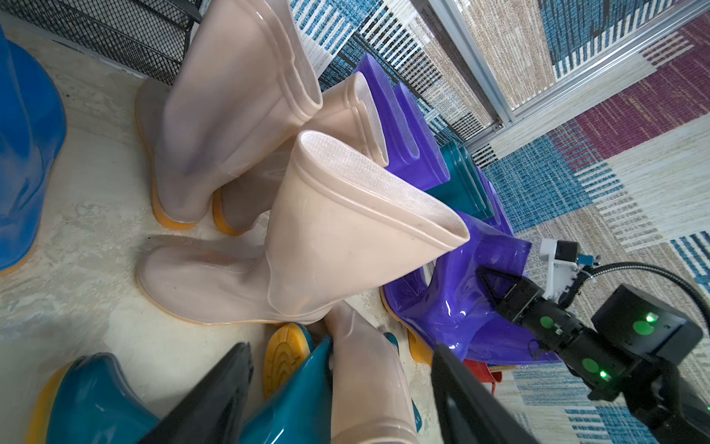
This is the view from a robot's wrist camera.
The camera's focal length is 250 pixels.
What's the camera depth reading for pixel <188, 309>? Round it.
Answer: 29 cm
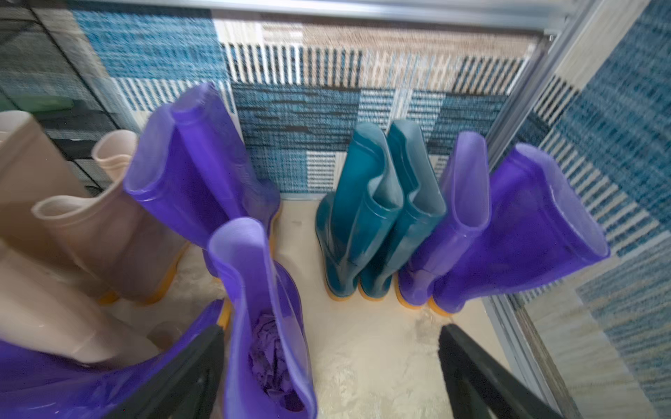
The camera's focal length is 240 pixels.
What's the camera depth reading for pixel <299, 125>? Round it.
Answer: 52 cm
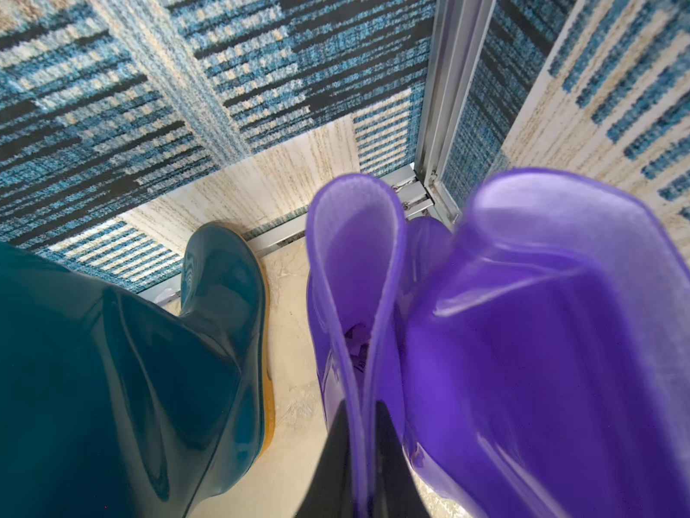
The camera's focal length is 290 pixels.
What's the camera depth reading for pixel <256, 462>? Round it.
Answer: 31 cm
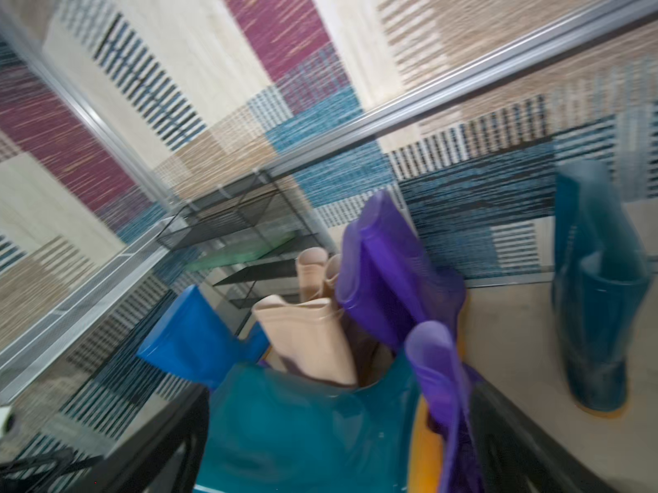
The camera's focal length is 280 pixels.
What's the camera depth reading for pixel <158, 103>? Round it.
Answer: 61 cm
